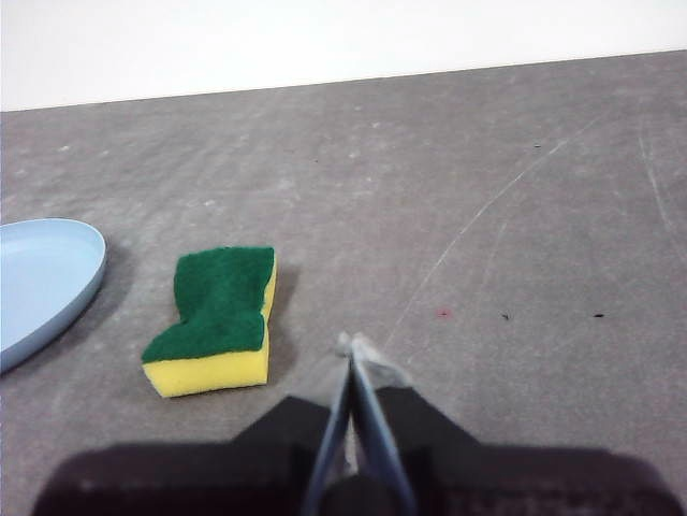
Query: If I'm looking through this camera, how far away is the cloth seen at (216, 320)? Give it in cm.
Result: About 28.3 centimetres.
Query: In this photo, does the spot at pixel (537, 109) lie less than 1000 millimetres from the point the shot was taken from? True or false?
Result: True.
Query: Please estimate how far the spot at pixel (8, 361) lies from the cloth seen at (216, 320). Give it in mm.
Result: Around 137 millimetres, point to point.
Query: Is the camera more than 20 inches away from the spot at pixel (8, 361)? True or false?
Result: False.
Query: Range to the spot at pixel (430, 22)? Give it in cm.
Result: The depth is 70.5 centimetres.
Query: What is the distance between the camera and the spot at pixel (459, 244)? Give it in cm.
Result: 37.0 centimetres or so.
